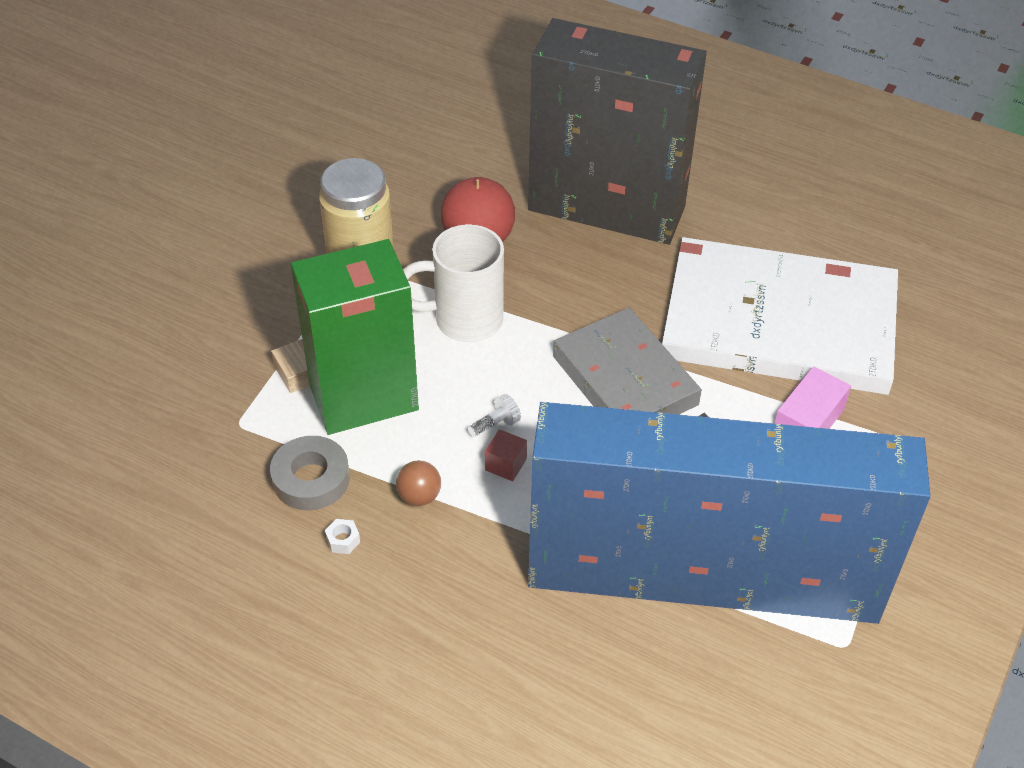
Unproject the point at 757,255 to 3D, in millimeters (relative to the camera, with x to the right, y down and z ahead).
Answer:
(247, -129, 1396)

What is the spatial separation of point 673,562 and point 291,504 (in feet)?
1.114

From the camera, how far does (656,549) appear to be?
3.612ft

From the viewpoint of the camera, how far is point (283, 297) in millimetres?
1382

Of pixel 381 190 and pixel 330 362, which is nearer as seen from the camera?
pixel 330 362

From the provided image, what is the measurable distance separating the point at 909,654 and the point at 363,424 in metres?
0.515

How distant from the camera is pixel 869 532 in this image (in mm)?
1051

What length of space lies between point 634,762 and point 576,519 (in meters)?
0.191

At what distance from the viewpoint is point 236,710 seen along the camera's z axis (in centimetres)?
109.1

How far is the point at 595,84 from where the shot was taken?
131.6cm

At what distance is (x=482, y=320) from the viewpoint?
1326mm

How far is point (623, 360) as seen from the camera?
129.9 centimetres

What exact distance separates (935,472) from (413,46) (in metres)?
0.800

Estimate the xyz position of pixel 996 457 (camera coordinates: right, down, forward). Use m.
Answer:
(0.439, 0.067, 1.260)

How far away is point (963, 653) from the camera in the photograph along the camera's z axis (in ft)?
3.706

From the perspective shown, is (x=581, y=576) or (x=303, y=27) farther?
(x=303, y=27)

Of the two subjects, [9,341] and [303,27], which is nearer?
[9,341]
